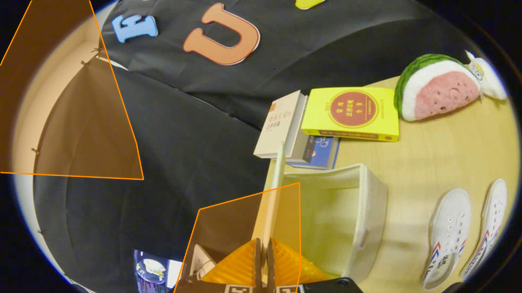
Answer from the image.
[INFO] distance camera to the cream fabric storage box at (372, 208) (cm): 21.1
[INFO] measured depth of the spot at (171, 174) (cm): 85.3
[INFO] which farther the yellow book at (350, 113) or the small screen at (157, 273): small screen
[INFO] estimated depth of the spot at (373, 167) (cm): 36.4
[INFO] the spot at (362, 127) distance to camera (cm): 37.3
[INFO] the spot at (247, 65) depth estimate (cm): 63.0
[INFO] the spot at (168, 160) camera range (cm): 85.3
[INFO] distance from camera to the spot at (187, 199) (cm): 88.1
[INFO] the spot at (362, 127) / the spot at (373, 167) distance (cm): 12.0
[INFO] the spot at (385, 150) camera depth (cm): 35.4
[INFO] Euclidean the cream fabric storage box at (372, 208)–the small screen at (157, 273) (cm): 96.1
